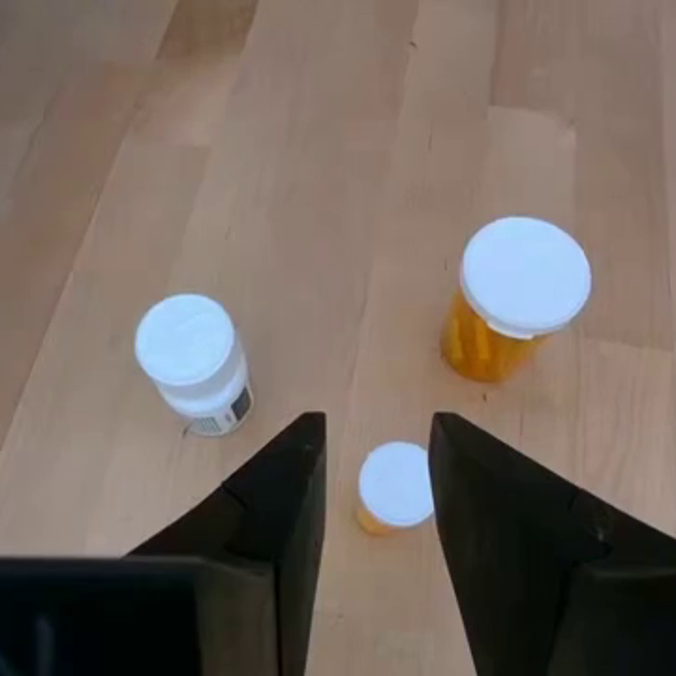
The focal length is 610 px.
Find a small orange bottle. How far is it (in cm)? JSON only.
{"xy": [397, 491], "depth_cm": 19.6}
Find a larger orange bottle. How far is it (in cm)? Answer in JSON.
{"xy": [517, 299], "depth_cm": 21.3}
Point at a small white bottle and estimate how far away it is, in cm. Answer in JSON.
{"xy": [188, 363], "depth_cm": 20.2}
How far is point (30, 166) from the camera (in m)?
0.316
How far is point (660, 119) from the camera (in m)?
0.333
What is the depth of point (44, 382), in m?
0.268
